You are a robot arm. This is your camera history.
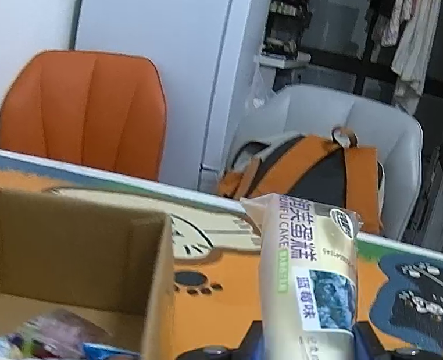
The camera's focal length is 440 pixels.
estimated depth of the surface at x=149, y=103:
115.2 centimetres
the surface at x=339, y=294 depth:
14.5 centimetres
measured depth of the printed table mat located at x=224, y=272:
45.6 centimetres
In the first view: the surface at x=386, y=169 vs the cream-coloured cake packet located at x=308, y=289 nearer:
the cream-coloured cake packet located at x=308, y=289
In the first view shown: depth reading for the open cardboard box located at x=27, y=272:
33.9 centimetres
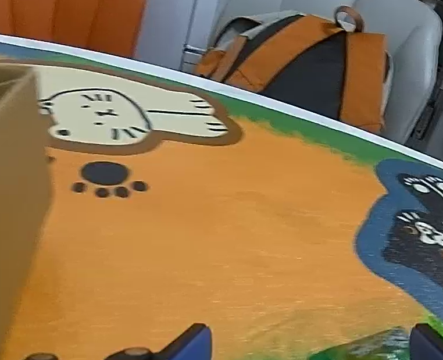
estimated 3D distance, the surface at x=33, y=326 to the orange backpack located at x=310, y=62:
65.6 centimetres
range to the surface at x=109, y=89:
43.5 centimetres
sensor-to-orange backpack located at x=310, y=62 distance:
73.4 centimetres
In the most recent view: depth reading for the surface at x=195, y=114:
42.3 centimetres
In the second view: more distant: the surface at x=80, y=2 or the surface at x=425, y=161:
the surface at x=80, y=2
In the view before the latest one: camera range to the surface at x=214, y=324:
36.7 centimetres
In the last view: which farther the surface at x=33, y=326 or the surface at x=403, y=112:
the surface at x=403, y=112
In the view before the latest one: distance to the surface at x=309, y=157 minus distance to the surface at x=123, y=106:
-23.2 centimetres
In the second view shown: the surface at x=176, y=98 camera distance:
44.7 centimetres
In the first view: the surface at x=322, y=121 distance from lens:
103.9 centimetres
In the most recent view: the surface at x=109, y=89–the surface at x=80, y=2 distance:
67.7 centimetres
